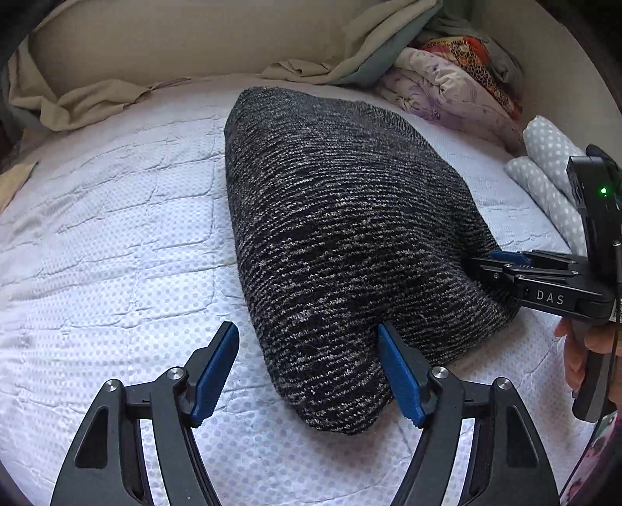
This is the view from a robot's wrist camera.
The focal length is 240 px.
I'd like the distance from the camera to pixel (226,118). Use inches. 14.3 inches
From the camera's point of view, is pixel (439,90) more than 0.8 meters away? no
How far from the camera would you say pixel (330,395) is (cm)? 9.3 centimeters
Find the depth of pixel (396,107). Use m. 0.529 meters
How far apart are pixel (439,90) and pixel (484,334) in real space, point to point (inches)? 23.7 inches
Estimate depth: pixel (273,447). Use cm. 10.8 centimeters
